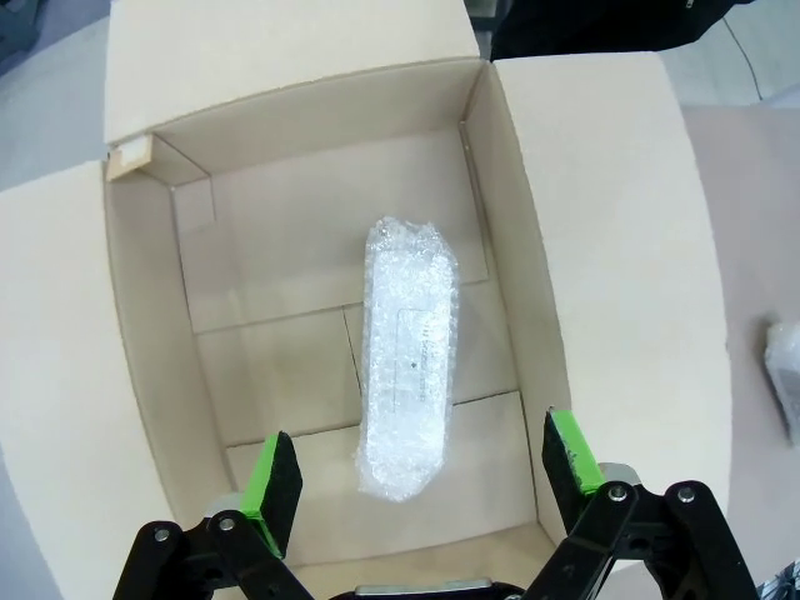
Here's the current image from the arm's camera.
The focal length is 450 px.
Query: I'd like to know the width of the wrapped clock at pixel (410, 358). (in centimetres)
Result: 5.6 cm
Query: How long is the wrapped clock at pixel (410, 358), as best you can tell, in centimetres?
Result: 17.0 cm
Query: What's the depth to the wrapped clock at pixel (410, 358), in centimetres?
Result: 26.6 cm
